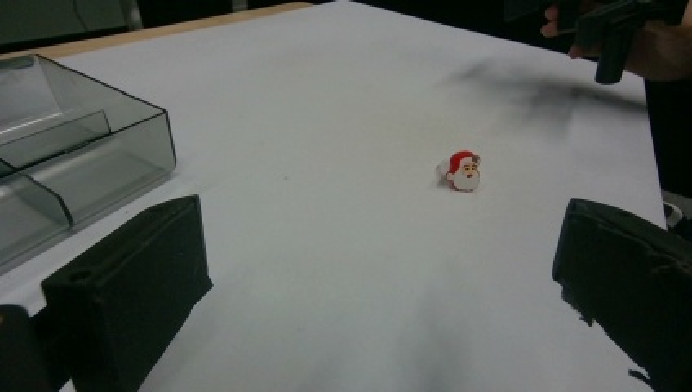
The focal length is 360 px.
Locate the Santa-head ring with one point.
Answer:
(464, 172)

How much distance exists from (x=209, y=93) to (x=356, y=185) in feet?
0.559

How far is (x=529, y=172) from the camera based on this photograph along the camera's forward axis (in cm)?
26.3

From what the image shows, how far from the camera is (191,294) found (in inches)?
3.25

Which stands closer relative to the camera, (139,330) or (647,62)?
(139,330)

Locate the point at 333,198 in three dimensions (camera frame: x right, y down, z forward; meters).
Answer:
(-0.008, 0.001, 0.217)

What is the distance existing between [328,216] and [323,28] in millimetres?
396

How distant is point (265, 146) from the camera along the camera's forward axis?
0.833ft

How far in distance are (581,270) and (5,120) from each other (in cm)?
32.3

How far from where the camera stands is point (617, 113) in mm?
371

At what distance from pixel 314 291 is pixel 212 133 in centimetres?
15.7

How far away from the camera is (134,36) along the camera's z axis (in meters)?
0.402

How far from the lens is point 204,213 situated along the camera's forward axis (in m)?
0.196

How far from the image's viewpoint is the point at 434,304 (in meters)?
0.165

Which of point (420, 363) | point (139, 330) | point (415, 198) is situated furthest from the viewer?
point (415, 198)

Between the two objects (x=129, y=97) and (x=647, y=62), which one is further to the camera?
(x=647, y=62)

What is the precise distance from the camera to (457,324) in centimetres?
15.8

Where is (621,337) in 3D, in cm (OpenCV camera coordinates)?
(5.3, 2.7, 6.8)
